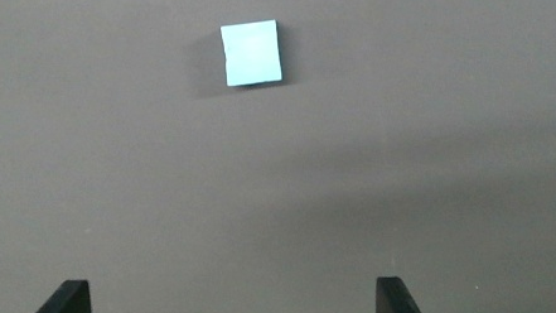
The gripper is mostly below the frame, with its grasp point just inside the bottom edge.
Prompt: How big a vertical shift, in the gripper frame, aims the gripper at the blue block seen at <250, 43>?
Options: down: 116 mm | up: 116 mm
Response: up: 116 mm

Prompt: Distance from the jaw tips to the blue block seen at <250, 43> along the approach axis?
Options: 356 mm | 681 mm | 2498 mm | 1305 mm
Response: 356 mm

